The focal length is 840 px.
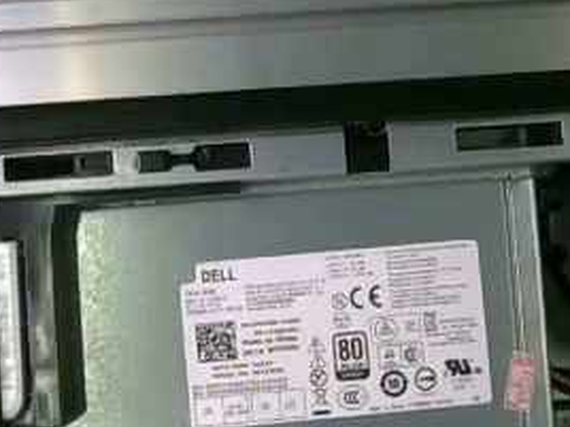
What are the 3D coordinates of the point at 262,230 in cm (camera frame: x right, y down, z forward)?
(-0.6, 0.4, 21.6)

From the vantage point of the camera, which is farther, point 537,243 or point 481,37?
point 481,37

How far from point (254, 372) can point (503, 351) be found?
6.4 cm

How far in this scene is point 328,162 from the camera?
0.209 m

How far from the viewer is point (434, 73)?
38.6 centimetres

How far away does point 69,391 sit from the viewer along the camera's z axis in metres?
0.210

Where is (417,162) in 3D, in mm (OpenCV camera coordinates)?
(33, -13, 209)

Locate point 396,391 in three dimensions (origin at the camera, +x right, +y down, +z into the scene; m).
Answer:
(0.029, 0.046, 0.214)

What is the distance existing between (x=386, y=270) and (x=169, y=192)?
0.059m

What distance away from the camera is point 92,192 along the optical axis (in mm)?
209

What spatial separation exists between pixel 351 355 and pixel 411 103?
0.216 ft

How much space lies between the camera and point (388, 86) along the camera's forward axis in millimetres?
209

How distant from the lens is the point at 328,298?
0.216 meters

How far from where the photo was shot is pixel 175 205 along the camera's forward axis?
21.6cm

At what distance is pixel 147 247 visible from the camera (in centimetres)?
21.6

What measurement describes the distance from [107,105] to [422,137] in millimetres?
78

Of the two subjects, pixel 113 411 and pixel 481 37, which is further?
pixel 481 37

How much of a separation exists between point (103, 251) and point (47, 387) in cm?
3.6

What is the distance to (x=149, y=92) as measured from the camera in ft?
1.249

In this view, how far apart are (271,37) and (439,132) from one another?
189 millimetres

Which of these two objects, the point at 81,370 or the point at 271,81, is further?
the point at 271,81
